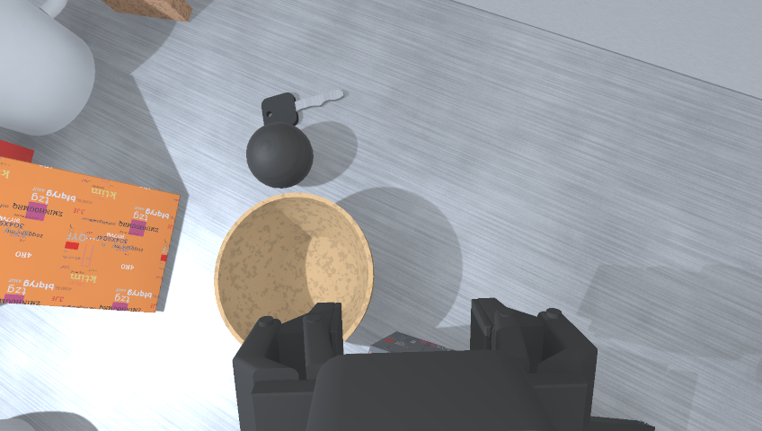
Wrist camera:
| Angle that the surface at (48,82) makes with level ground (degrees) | 87 |
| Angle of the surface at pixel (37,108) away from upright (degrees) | 3 |
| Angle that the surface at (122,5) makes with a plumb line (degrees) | 0 |
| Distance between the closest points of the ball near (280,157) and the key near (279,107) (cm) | 1.0 |
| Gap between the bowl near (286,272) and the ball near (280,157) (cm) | 1.6 |
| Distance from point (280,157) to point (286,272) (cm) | 7.3 |
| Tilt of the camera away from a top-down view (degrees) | 15 |
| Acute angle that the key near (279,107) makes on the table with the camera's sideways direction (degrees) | 11 |
